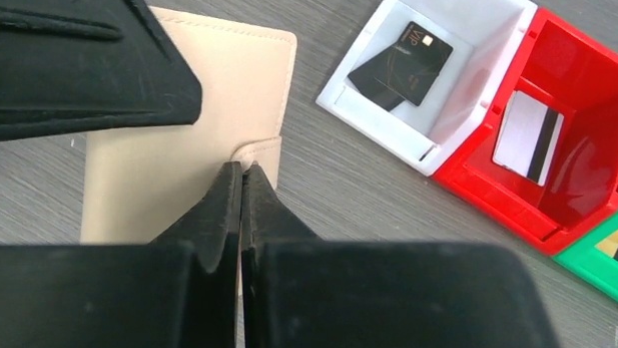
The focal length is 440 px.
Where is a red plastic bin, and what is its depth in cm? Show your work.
Location: (568, 71)
Edge pixels: (504, 225), (614, 53)
Size in the image = sqrt((614 - 504)**2 + (225 - 53)**2) = 204 px
Real size ~ 18.3 cm
Distance = focal length * real size / size in the image = 440 * 18.3 / 204 = 39.5 cm
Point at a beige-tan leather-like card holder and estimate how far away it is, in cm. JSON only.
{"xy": [152, 165], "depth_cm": 13.0}
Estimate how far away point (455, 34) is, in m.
0.46
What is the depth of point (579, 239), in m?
0.35
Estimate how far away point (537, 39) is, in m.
0.38
